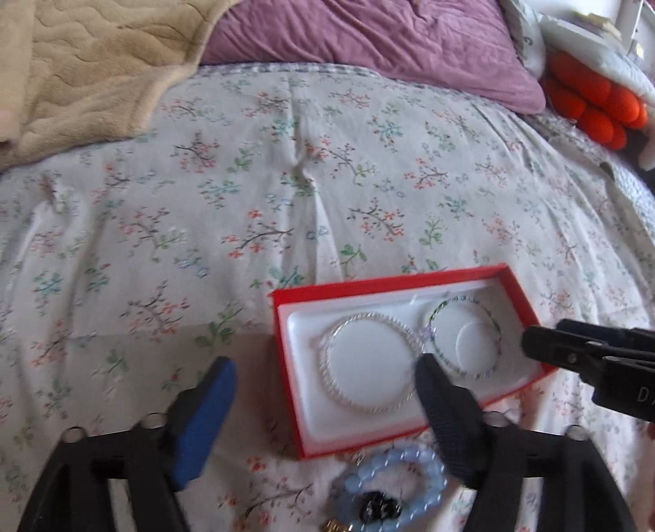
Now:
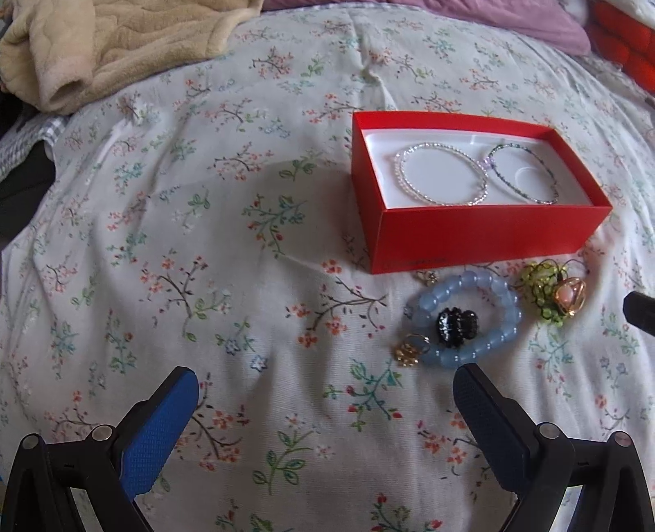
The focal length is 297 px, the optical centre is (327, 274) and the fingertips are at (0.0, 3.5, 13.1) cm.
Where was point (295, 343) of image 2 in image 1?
[231, 529]
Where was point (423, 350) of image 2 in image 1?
[348, 527]
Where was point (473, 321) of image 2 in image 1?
[395, 506]
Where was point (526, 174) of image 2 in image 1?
[469, 334]
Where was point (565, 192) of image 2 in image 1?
[509, 342]
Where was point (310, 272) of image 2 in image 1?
[236, 470]
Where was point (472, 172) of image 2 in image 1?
[407, 349]
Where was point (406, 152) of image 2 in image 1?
[334, 333]
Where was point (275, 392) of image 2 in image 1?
out of view
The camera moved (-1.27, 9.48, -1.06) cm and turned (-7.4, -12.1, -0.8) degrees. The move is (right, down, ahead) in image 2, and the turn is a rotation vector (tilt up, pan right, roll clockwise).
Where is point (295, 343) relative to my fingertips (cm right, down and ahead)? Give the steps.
Same point in image 1: (231, 529)
Lens distortion: too large to triangulate
Depth by eye ≈ 15.9 cm
Right of the camera = (x - centre x) · depth / focal length = (295 - 327) · 15.9 / 297 = -1.7 cm
Down from the camera = (y - centre y) · depth / focal length = (343 - 274) · 15.9 / 297 = 3.7 cm
From the fingertips = (right, down, depth) - fingertips = (-1.7, 3.7, 15.9) - (0.0, 3.5, 13.1) = (-1.7, 0.2, 2.8) cm
If I closed now, would that point be between the fingertips? no
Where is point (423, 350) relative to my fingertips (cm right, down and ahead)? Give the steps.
Same point in image 1: (348, 527)
Lens distortion: too large to triangulate
Depth by eye ≈ 15.7 cm
Right of the camera ≈ 5.4 cm
Down from the camera ≈ 4.3 cm
From the fingertips = (right, down, depth) - fingertips = (5.4, 4.3, 15.7) - (0.0, 3.5, 13.1) = (5.4, 0.8, 2.6) cm
If I closed now, would that point be between the fingertips? no
